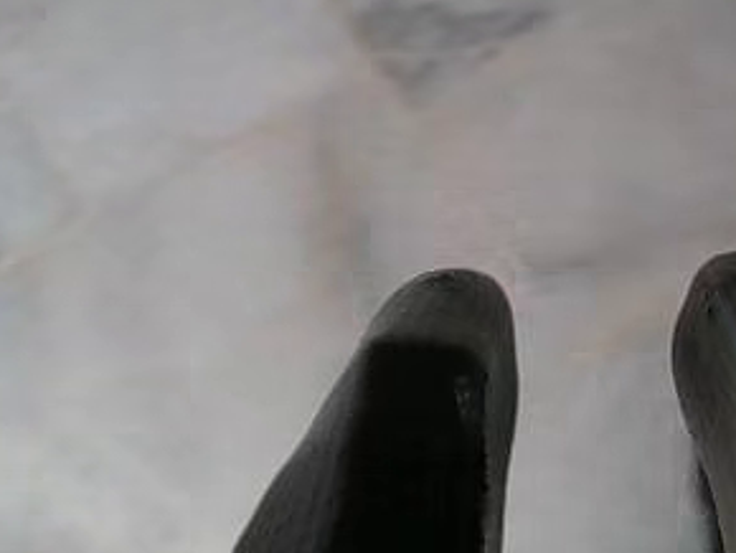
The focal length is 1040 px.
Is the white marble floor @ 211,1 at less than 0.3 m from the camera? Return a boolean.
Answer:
false
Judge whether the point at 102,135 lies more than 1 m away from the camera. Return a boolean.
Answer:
false
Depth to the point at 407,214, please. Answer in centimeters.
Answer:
68.8 cm
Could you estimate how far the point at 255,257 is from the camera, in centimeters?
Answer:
72.0 cm
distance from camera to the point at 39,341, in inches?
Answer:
29.9 in
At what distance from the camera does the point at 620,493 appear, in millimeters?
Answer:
631 mm
